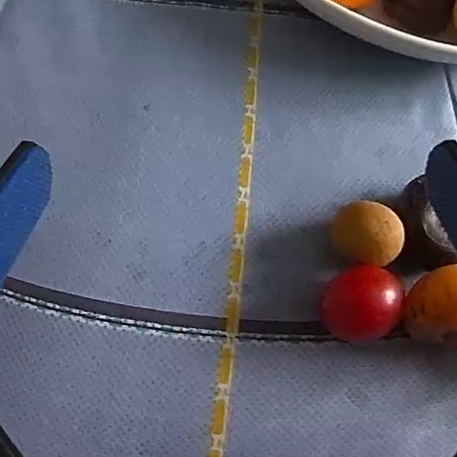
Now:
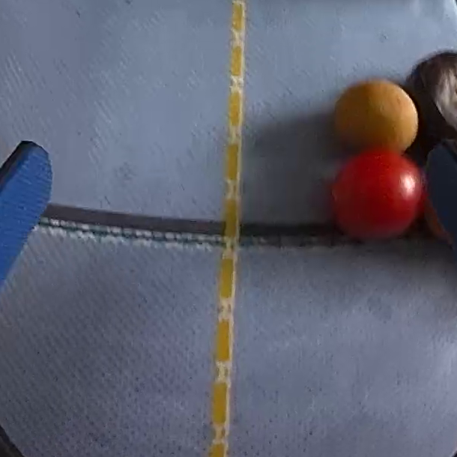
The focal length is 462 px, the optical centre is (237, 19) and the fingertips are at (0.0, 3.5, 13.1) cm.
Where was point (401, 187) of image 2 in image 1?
[383, 298]
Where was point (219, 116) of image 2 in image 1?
[226, 224]
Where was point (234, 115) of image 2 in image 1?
[240, 224]
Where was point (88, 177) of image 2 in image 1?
[104, 273]
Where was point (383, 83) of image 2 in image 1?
[375, 205]
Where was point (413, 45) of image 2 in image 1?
[410, 159]
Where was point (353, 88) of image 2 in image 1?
[349, 206]
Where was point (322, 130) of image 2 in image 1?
[319, 241]
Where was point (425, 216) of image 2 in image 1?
[404, 323]
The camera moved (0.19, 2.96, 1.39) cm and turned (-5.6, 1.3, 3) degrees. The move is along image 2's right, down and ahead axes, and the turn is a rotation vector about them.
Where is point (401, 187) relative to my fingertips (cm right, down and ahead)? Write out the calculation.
In image 1: (383, 298)
Lens distortion: too large to triangulate
Depth ≈ 12.4 cm
Right of the camera ≈ 4.9 cm
Down from the camera ≈ 5.0 cm
Offset = (right, down, depth) - fingertips = (4.9, 5.0, 12.4) - (0.0, 3.5, 13.1) = (4.9, 1.5, -0.7) cm
If I closed now, would that point be between the fingertips? maybe
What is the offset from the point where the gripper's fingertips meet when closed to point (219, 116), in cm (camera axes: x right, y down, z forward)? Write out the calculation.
In image 1: (226, 224)
Lens distortion: too large to triangulate
Depth ≈ 16.3 cm
Right of the camera = (x - centre x) × depth / focal length = (219 - 237) × 16.3 / 462 = -0.6 cm
Down from the camera = (y - centre y) × depth / focal length = (116 - 19) × 16.3 / 462 = 3.4 cm
Offset = (right, down, depth) - fingertips = (-0.6, 3.4, 16.3) - (0.0, 3.5, 13.1) = (-0.6, -0.1, 3.2) cm
If I closed now, would that point be between the fingertips? no
